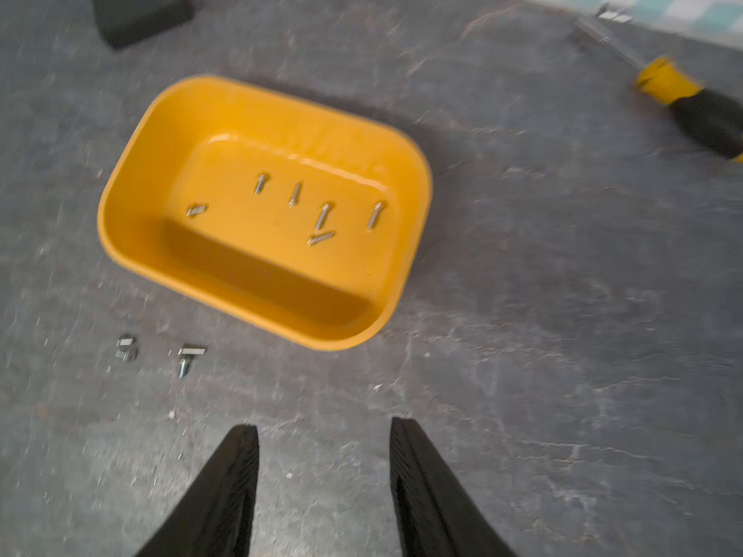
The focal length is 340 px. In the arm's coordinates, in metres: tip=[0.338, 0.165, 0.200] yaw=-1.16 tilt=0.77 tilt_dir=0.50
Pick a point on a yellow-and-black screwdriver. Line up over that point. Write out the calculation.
Yellow-and-black screwdriver: pixel (710, 116)
Spot straight below the gripper: (346, 398)
Gap right in the image ≈ 0.310 m
Gap up in the image ≈ 0.214 m
Image right, in the arm's axes = (cos(yaw), sin(yaw)) = (cos(-1.16), sin(-1.16)) = (0.399, -0.917)
Image up, in the arm's axes = (-sin(yaw), cos(yaw)) = (0.917, 0.399)
Move = gap right * image right + gap up * image up = 0.310 * (0.399, -0.917) + 0.214 * (0.917, 0.399) = (0.320, -0.199) m
Goal = tip + move = (0.338, 0.165) + (0.320, -0.199) = (0.658, -0.034) m
Length of the move = sqrt(0.320^2 + (-0.199)^2) = 0.377 m
Already lined up (within 0.02 m)? 0.377 >= 0.02, so no
